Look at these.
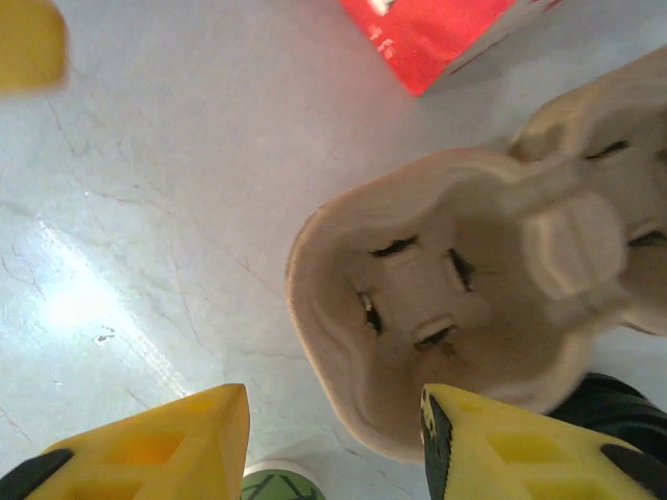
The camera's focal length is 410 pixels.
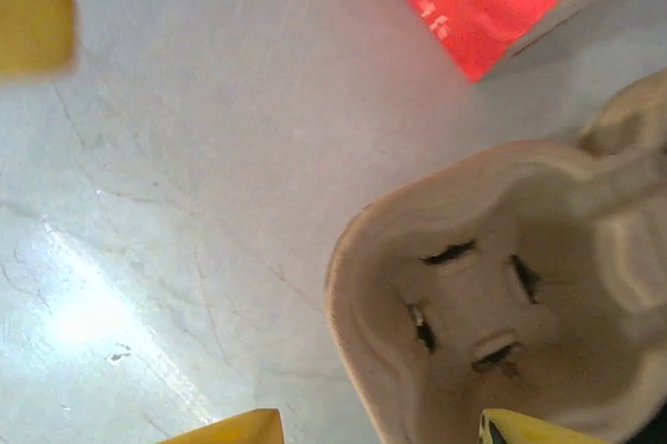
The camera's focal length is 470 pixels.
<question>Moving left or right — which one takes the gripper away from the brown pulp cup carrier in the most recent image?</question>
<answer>left</answer>
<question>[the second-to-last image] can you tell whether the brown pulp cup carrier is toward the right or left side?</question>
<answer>right</answer>
